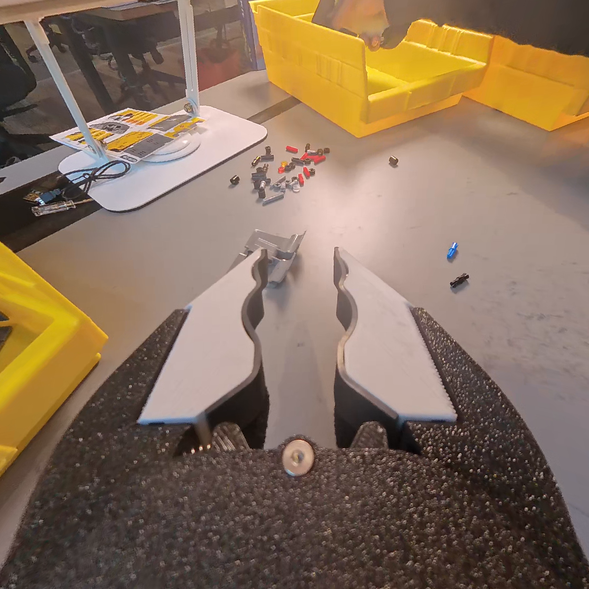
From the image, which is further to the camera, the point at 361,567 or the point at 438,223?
the point at 438,223

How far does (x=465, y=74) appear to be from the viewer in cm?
33.4

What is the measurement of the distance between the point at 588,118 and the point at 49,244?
2.165ft

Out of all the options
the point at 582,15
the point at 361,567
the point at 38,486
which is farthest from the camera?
the point at 582,15

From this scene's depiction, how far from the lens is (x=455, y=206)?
0.873ft

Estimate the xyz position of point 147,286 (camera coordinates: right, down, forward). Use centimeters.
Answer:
(-11.9, -0.7, 23.3)

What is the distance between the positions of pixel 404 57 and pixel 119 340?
1.859 ft

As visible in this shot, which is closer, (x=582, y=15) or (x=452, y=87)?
(x=582, y=15)

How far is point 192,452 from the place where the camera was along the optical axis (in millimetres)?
62

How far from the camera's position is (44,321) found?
0.586 feet

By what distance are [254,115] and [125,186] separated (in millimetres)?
218

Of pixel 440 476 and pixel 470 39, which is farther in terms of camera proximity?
pixel 470 39

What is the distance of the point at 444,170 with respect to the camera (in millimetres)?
301

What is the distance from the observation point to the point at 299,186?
0.297 m

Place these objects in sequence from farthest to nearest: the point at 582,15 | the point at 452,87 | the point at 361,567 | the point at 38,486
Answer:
the point at 452,87
the point at 582,15
the point at 38,486
the point at 361,567

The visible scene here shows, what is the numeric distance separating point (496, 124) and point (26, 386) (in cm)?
53.0

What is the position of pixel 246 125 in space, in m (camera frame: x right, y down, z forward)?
(-0.067, -0.239, 0.383)

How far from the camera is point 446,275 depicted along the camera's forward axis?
220mm

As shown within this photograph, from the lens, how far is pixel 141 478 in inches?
2.19

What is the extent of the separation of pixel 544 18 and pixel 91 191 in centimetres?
49.0

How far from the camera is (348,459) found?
0.174ft

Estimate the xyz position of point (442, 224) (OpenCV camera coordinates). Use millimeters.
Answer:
(139, -67, 253)

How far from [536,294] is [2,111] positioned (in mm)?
2204
